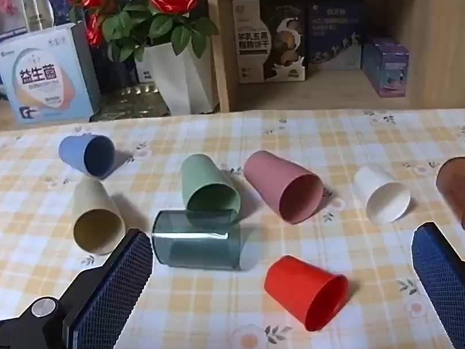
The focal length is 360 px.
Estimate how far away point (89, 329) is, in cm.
6.7
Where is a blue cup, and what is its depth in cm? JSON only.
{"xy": [89, 153], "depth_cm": 53.5}
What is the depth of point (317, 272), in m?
0.32
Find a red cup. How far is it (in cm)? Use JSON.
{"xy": [312, 293], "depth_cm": 30.1}
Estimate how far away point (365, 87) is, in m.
0.87
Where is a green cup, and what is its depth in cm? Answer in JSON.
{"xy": [203, 176], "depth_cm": 44.2}
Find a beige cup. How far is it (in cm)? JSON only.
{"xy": [99, 228], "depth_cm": 43.1}
